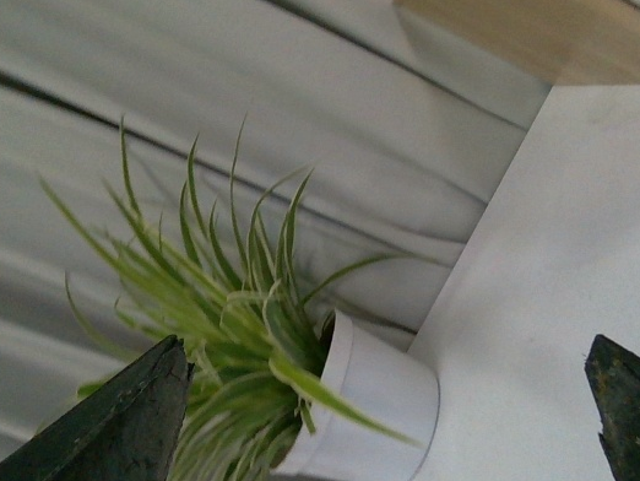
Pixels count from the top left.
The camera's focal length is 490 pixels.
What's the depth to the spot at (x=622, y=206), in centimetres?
36.0
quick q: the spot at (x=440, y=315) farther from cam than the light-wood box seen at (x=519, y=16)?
Yep.
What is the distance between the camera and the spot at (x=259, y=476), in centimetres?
49.0
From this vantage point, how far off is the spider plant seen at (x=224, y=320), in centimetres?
44.4
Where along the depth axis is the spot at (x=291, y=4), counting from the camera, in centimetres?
50.9
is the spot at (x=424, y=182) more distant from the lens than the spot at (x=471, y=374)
Yep.
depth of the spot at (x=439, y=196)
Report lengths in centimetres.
58.6
